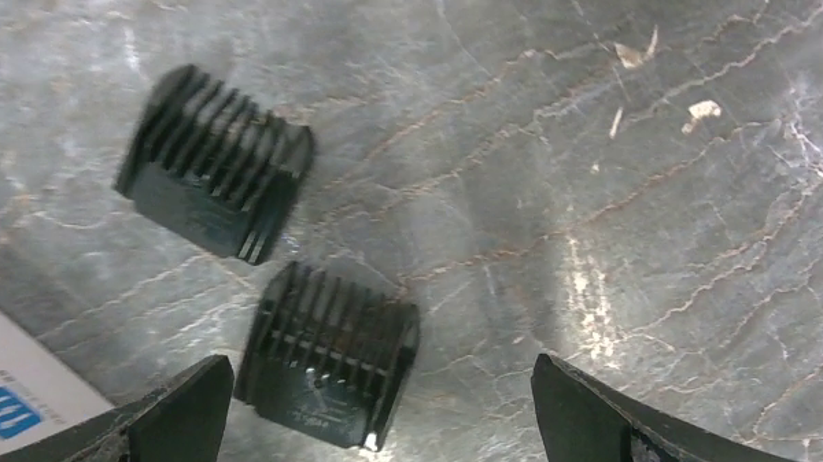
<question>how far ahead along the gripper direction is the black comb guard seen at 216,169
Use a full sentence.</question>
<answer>Only counting the approach direction, the black comb guard seen at 216,169 is forward of the fingertip plane by 4.4 cm.</answer>
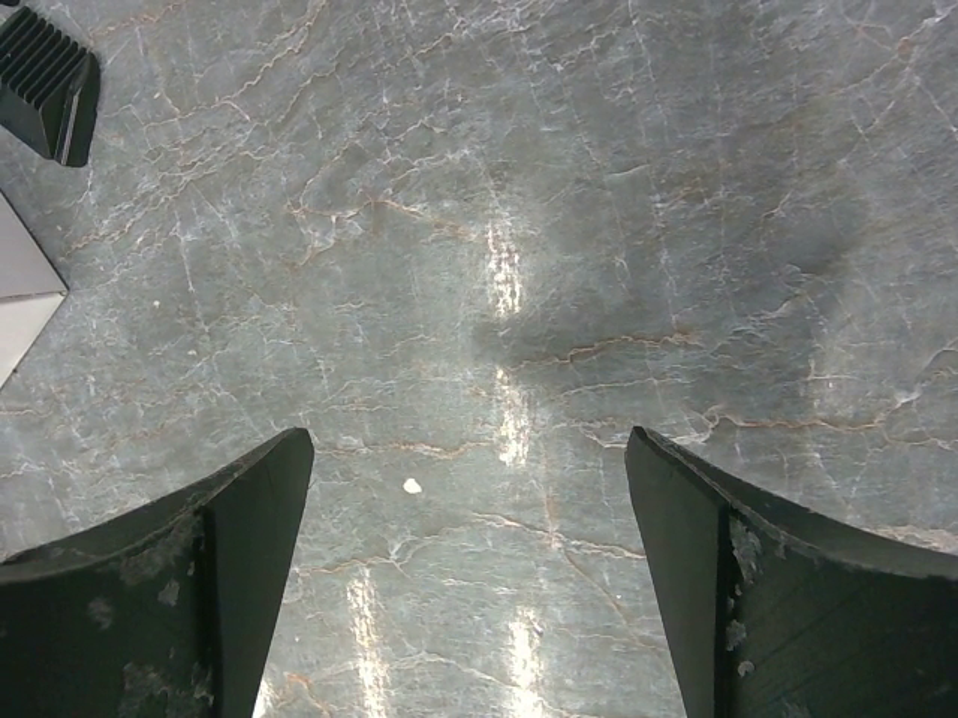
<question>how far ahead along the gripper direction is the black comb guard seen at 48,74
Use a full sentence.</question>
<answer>Only counting the approach direction, the black comb guard seen at 48,74 is forward of the fingertip plane by 15.3 cm.</answer>
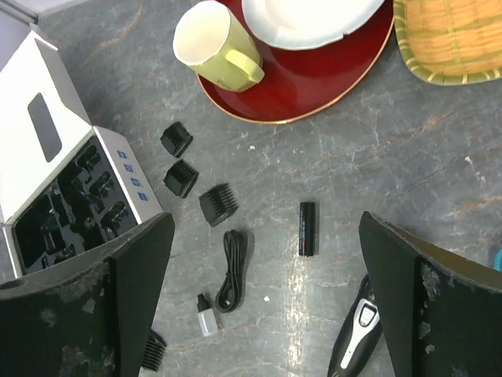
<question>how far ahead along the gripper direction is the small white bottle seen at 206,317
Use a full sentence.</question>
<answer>Only counting the approach direction, the small white bottle seen at 206,317 is forward of the fingertip plane by 6.0 cm.</answer>
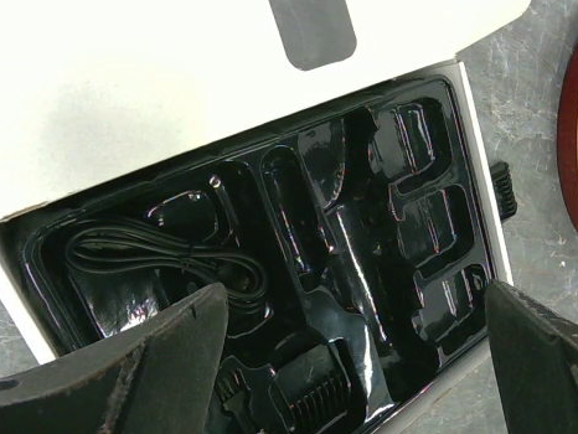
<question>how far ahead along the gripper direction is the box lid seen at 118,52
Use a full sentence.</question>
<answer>Only counting the approach direction, the box lid seen at 118,52 is forward of the fingertip plane by 9.9 cm.</answer>
